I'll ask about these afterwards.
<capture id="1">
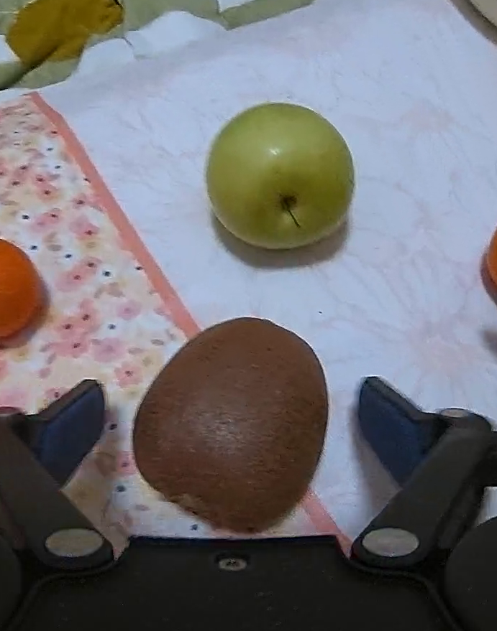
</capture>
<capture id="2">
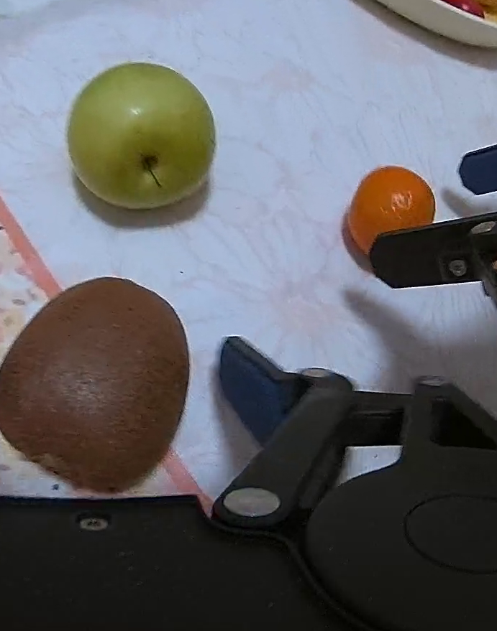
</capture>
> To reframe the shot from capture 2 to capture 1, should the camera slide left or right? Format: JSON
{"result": "left"}
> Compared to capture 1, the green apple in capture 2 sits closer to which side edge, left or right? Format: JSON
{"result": "left"}
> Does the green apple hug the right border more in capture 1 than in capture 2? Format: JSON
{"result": "yes"}
